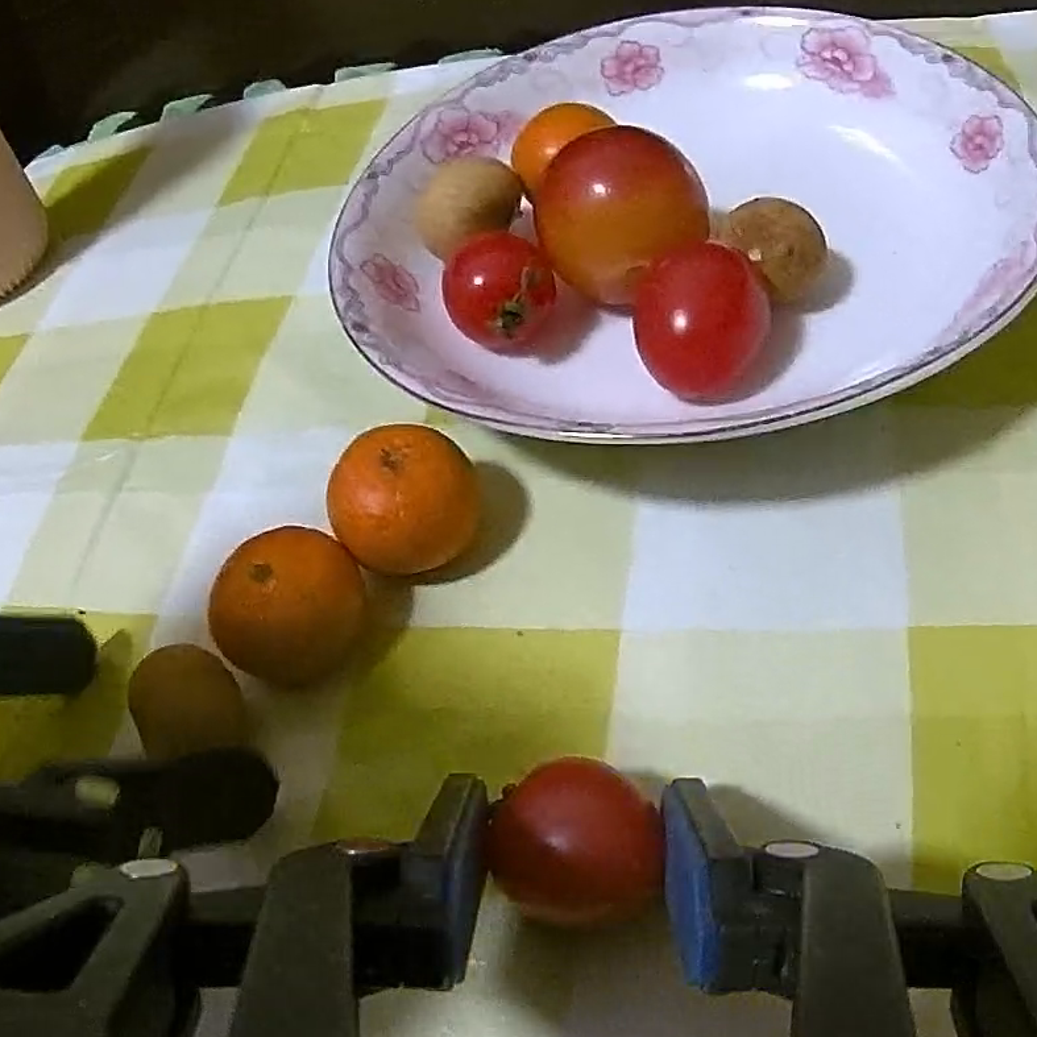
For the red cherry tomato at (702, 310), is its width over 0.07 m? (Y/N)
N
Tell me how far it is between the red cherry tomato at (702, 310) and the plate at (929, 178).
About 0.094 m
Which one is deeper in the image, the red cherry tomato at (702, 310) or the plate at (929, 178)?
The plate
